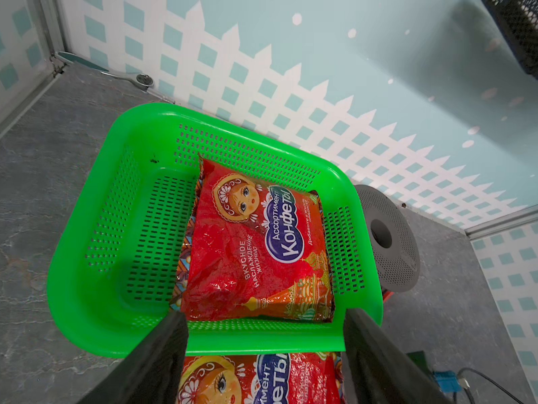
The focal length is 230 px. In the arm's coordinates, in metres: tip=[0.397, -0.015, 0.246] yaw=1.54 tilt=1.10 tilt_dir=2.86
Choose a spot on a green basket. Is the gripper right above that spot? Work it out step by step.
Green basket: at (112, 275)
Where the gripper would land: (195, 340)
Error right in the picture ≈ -0.088 m
Error up in the picture ≈ 0.062 m
Picture right, in the arm's axes = (cos(yaw), sin(yaw)) = (cos(1.54), sin(1.54)) = (0.031, 1.000)
Picture up, in the arm's axes = (-sin(yaw), cos(yaw)) = (-1.000, 0.031)
Move = error right × picture right + error up × picture up = -0.088 × (0.031, 1.000) + 0.062 × (-1.000, 0.031) = (-0.065, -0.086) m
Goal = tip + move = (0.397, -0.015) + (-0.065, -0.086) = (0.332, -0.101) m
Length of the move = √((-0.065)² + (-0.086)²) = 0.108 m
Lined up (within 0.02 m)? 0.108 ≥ 0.02, so no
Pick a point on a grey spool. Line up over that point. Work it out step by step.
Grey spool: at (394, 244)
Where the gripper would land: (195, 340)
Error right in the picture ≈ 0.357 m
Error up in the picture ≈ 0.151 m
Picture right, in the arm's axes = (cos(yaw), sin(yaw)) = (cos(1.54), sin(1.54)) = (0.031, 1.000)
Picture up, in the arm's axes = (-sin(yaw), cos(yaw)) = (-1.000, 0.031)
Move = error right × picture right + error up × picture up = 0.357 × (0.031, 1.000) + 0.151 × (-1.000, 0.031) = (-0.140, 0.362) m
Goal = tip + move = (0.397, -0.015) + (-0.140, 0.362) = (0.257, 0.347) m
Length of the move = √((-0.140)² + 0.362²) = 0.388 m
Lined up before moving (within 0.02 m)? 0.388 ≥ 0.02, so no
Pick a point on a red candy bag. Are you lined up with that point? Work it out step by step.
Red candy bag: at (253, 264)
Where the gripper would land: (195, 340)
Error right in the picture ≈ 0.073 m
Error up in the picture ≈ 0.084 m
Picture right, in the arm's axes = (cos(yaw), sin(yaw)) = (cos(1.54), sin(1.54)) = (0.031, 1.000)
Picture up, in the arm's axes = (-sin(yaw), cos(yaw)) = (-1.000, 0.031)
Move = error right × picture right + error up × picture up = 0.073 × (0.031, 1.000) + 0.084 × (-1.000, 0.031) = (-0.082, 0.076) m
Goal = tip + move = (0.397, -0.015) + (-0.082, 0.076) = (0.315, 0.061) m
Length of the move = √((-0.082)² + 0.076²) = 0.112 m
Lined up (within 0.02 m)? 0.112 ≥ 0.02, so no
